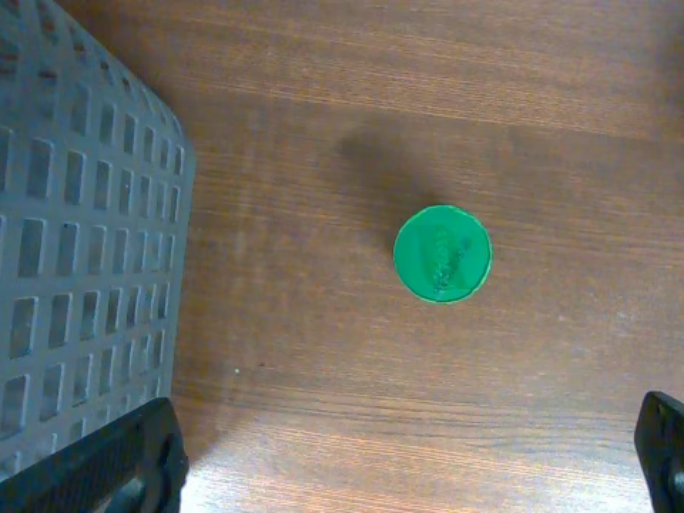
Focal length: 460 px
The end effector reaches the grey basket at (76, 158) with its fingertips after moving 17.6 cm left, 1.3 cm up and 16.8 cm forward.
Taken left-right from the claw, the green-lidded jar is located 2.2 cm right.
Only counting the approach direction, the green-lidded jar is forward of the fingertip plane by 21.1 cm.
